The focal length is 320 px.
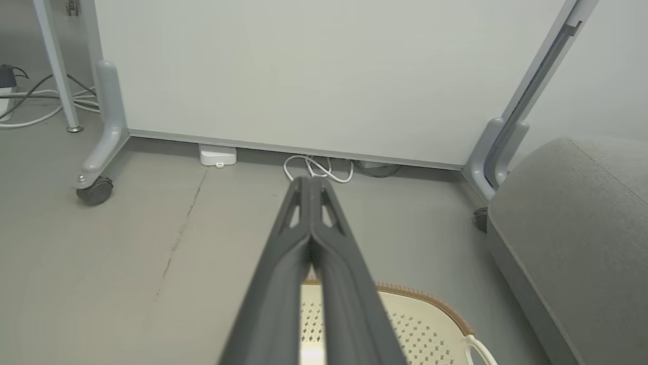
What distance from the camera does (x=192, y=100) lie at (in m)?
0.715

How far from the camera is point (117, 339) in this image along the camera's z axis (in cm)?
47.3

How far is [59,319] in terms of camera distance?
475mm

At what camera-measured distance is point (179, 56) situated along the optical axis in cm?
64.8

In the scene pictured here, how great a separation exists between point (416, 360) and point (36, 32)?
1.865m

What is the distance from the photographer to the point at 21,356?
1.403ft

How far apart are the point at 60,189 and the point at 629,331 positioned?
3.292 feet

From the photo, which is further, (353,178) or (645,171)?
(353,178)

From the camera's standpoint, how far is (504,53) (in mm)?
709

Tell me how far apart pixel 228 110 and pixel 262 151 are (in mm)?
196

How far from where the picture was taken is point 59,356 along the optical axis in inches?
17.29

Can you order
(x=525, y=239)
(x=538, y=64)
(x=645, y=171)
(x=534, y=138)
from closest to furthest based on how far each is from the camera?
(x=645, y=171) → (x=525, y=239) → (x=538, y=64) → (x=534, y=138)

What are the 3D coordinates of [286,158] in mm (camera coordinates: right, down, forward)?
(-107, -69, 907)

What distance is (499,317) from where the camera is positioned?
637mm

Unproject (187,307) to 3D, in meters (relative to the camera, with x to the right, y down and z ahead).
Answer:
(-0.227, 0.207, 0.532)

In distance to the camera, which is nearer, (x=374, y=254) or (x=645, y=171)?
(x=645, y=171)

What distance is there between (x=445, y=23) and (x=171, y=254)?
72.7 centimetres

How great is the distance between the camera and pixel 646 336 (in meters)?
0.376

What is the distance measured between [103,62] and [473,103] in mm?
855

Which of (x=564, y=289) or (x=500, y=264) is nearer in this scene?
(x=564, y=289)

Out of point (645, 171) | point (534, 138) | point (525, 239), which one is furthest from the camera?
point (534, 138)

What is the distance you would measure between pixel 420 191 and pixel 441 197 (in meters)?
0.062

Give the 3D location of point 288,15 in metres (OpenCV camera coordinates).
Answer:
(-0.070, -0.336, 0.615)
